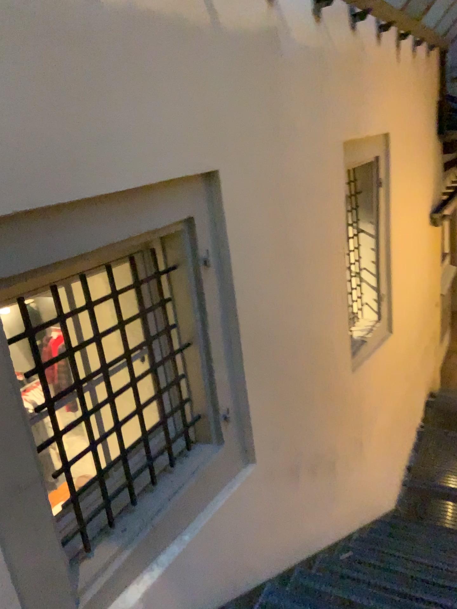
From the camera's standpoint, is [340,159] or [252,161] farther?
[340,159]

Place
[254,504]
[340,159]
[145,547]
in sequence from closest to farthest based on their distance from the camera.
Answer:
[145,547] → [254,504] → [340,159]

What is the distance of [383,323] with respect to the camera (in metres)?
4.45

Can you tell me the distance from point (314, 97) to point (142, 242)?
1.51m

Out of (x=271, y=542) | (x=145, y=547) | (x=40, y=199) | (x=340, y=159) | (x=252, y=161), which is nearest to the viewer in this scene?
(x=40, y=199)

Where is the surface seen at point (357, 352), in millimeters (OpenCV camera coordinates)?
(1025, 429, 4004)

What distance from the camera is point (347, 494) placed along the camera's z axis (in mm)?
3705

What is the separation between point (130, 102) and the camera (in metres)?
1.53

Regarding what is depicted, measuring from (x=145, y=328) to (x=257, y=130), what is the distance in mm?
1011

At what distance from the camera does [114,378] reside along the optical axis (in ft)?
6.76

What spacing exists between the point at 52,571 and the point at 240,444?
109cm

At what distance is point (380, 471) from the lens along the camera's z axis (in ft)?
14.9

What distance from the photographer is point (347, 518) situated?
12.0 ft

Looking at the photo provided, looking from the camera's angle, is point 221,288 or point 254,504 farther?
point 254,504

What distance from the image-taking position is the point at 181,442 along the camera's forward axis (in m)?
2.13

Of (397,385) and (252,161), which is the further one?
(397,385)

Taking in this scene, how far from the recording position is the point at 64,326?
1596mm

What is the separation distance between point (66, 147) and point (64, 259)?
0.99 ft

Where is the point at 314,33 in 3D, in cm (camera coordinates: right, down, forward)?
(47, -143, 274)

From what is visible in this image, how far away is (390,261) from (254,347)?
256 cm

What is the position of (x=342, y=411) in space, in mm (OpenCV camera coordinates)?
(812, 802, 3568)

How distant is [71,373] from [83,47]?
3.10 ft

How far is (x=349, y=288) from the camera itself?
4.08 m
